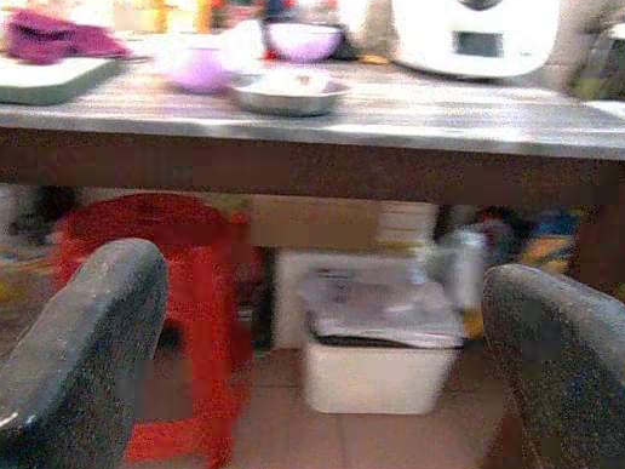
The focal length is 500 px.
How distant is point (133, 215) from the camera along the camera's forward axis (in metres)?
0.853

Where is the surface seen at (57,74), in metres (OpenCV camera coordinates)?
(-0.300, -0.188, 0.568)

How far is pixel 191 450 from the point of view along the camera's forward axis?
91.1cm

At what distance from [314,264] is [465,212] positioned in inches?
13.71

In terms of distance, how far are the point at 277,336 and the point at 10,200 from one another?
63.6cm

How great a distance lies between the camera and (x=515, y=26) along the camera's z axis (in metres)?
0.924

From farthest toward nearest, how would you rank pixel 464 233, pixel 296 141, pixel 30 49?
pixel 464 233 → pixel 30 49 → pixel 296 141

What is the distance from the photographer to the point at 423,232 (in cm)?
116.1

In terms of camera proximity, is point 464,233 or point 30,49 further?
point 464,233

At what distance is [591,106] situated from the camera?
2.606ft

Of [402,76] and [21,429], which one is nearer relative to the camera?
[21,429]

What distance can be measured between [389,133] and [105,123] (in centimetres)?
30.5

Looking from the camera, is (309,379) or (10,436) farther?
(309,379)

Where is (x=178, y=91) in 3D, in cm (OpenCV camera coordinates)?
(-17.4, -18.5, 63.4)

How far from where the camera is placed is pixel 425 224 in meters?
1.154

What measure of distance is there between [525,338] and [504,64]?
3.065 feet

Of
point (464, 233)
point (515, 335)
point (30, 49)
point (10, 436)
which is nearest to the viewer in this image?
point (10, 436)

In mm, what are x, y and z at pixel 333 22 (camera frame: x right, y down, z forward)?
(41, -411, 959)

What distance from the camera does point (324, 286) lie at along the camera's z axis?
1.065m

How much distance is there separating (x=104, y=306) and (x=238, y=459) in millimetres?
1001

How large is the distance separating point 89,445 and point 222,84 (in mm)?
606

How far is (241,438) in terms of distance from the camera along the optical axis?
3.310 ft

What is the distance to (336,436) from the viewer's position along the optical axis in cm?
103.3
